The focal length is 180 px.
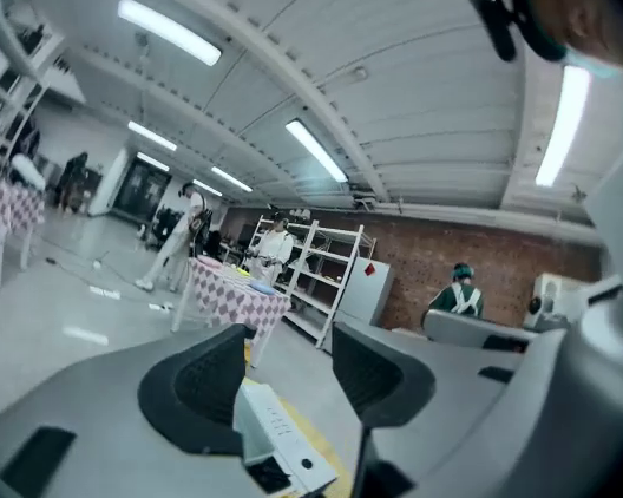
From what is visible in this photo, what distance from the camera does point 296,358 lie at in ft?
6.532

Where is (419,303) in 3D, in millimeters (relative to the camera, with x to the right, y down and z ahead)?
(1523, 781, 2317)

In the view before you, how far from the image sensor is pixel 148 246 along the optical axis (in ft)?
11.057

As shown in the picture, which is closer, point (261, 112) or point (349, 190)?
point (261, 112)

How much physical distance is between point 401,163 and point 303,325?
2.869 metres

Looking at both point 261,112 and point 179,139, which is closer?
point 261,112

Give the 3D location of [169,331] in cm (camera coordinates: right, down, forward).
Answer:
(-128.3, 79.3, 127.3)

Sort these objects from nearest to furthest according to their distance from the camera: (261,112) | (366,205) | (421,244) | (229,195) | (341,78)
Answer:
(341,78) → (261,112) → (421,244) → (366,205) → (229,195)

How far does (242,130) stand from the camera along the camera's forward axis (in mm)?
2505

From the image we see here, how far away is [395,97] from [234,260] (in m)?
5.104

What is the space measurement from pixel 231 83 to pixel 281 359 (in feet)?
11.137

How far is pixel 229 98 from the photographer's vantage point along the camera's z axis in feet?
5.960

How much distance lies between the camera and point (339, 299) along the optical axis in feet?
8.185

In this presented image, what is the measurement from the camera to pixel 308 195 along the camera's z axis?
11.789ft

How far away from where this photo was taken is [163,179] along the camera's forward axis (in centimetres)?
412.5

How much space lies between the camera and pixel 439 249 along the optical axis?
2.346 m

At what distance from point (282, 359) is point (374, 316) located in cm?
131.4

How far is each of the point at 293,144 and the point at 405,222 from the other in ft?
7.366

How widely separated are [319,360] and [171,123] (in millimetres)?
5040

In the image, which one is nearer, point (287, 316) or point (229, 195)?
point (287, 316)

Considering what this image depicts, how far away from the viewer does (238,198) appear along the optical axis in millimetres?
5367

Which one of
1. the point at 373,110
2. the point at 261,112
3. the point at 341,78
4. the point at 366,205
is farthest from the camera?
the point at 366,205

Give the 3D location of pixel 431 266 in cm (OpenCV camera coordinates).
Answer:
(172.8, 26.4, 236.5)
